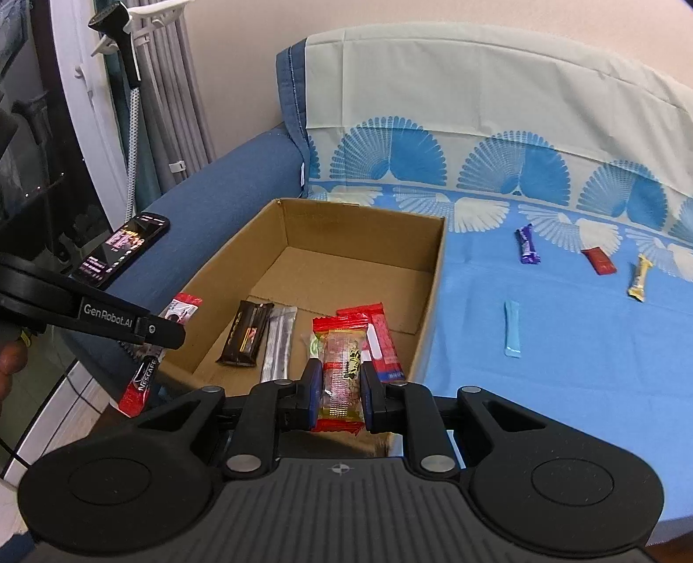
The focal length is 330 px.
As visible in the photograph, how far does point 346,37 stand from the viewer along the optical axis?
59.0 centimetres

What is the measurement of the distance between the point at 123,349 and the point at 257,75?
2.861 ft

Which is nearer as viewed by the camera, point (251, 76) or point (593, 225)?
point (593, 225)

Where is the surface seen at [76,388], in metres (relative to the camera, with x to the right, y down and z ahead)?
(-0.934, 0.363, 0.810)

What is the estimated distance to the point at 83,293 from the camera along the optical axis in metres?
0.110

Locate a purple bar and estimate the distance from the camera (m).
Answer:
(528, 245), 0.541 m

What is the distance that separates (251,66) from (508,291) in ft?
3.028

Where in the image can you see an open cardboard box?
(429, 293)

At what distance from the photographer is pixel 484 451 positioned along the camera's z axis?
6.4 cm

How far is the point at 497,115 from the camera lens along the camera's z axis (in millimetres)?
578

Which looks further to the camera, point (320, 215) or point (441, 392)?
point (320, 215)

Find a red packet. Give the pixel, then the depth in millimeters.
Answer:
(599, 261), 501 millimeters

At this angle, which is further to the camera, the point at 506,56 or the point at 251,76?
the point at 251,76

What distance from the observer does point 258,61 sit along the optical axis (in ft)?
2.624

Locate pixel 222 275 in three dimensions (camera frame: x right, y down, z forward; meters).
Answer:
(-0.167, -0.008, 0.423)

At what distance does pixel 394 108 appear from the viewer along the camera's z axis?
0.636 m

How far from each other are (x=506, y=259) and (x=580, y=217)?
277 millimetres

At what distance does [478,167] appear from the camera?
25.43 inches

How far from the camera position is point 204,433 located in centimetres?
6.9

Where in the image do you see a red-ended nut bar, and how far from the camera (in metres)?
(343,370), 0.129 metres

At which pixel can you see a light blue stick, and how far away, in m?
[512, 322], 0.438 m

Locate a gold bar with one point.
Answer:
[639, 278]

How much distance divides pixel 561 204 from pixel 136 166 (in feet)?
3.403
